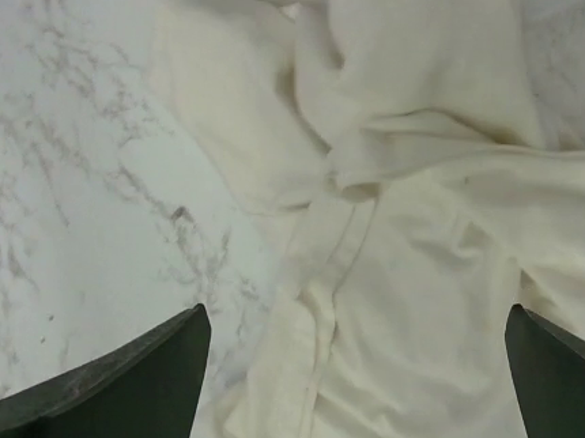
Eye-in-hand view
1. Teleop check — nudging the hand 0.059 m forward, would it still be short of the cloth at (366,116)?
yep
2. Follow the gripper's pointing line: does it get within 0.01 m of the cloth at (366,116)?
nope
